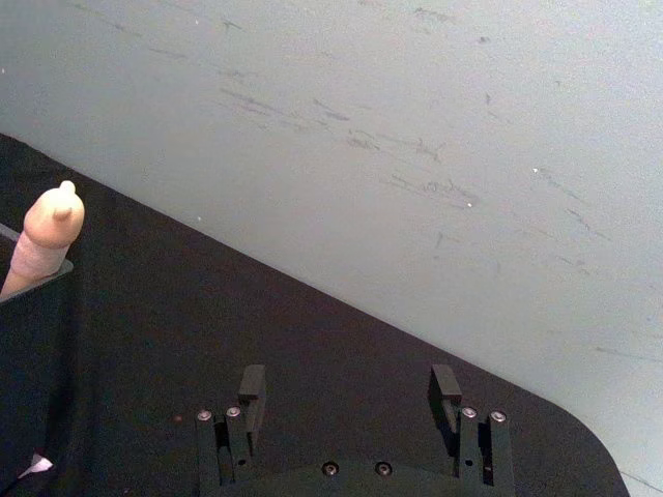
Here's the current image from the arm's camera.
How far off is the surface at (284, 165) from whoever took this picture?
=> 16.6 inches
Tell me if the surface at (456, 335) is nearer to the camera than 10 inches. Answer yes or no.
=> no
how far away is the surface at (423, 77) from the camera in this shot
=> 14.0 inches
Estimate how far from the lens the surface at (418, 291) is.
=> 16.9 inches
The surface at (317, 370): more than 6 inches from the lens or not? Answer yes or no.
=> yes
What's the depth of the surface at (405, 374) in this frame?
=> 14.9 inches
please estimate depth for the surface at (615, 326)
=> 15.2 inches
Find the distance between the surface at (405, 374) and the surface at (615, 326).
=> 8.2 inches
